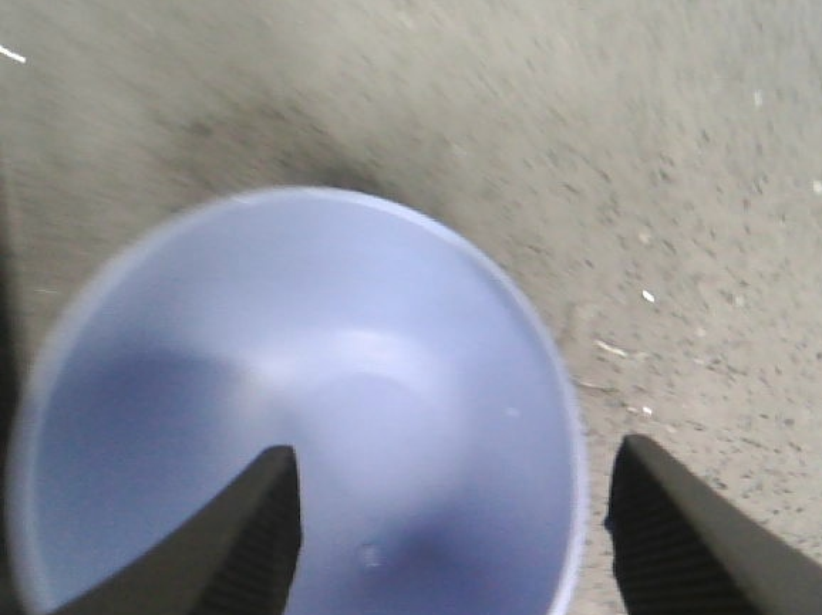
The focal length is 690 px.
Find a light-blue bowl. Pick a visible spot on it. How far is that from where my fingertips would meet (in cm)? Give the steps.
Where the fingertips would meet: pixel (464, 490), depth ≈ 11.7 cm
Light-blue bowl: pixel (323, 323), depth ≈ 24.6 cm
Forward = object depth - fingertip depth = 24.6 - 11.7 = 12.9 cm
Right of the fingertips ≈ -4.9 cm
Down from the fingertips ≈ -2.4 cm
Distance = √(forward² + right² + down²) = √(12.9² + (-4.9)² + (-2.4)²) = 14.0 cm
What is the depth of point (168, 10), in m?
0.300
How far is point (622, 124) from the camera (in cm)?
26.2
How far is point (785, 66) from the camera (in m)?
0.260
